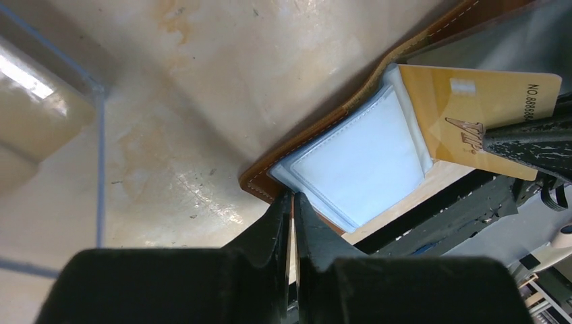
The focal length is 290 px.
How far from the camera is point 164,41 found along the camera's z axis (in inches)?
3.28

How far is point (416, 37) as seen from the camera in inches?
4.63

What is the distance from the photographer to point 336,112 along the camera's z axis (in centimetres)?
12.7

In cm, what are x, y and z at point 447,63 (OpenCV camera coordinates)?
(6.2, -3.9, 11.4)

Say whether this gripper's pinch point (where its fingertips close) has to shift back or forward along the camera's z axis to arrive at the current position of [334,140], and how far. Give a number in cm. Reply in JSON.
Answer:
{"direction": "back", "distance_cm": 2.0}

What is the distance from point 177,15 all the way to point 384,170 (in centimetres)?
12.3

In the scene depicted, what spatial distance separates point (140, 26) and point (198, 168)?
5.7 cm

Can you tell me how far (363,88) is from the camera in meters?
0.124

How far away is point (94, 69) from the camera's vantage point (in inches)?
3.18

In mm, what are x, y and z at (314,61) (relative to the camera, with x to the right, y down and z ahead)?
(9, -37, 107)

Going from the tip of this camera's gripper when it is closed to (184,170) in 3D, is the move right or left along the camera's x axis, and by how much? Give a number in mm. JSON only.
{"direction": "left", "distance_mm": 43}

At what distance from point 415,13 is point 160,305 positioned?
124mm

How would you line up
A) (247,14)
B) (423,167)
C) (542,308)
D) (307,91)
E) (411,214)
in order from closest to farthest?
(247,14)
(307,91)
(423,167)
(411,214)
(542,308)

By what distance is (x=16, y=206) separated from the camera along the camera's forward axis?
9.9cm

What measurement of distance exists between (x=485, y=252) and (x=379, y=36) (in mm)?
464

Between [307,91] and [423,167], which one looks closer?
[307,91]

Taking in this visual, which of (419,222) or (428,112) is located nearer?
(428,112)

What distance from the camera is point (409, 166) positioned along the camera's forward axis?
0.166 meters

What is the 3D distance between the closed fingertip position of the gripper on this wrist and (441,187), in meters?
0.144

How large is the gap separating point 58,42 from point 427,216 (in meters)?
0.274

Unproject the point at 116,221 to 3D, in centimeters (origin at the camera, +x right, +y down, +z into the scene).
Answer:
(-7.3, 2.5, 12.0)

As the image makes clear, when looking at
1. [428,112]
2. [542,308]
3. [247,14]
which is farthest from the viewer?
[542,308]

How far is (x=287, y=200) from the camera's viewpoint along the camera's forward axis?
0.128m

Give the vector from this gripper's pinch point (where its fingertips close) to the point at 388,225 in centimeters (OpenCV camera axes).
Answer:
(8.5, 3.6, 10.4)

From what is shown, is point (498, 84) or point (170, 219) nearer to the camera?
point (498, 84)

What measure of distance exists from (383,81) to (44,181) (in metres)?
0.132

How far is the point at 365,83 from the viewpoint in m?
0.123
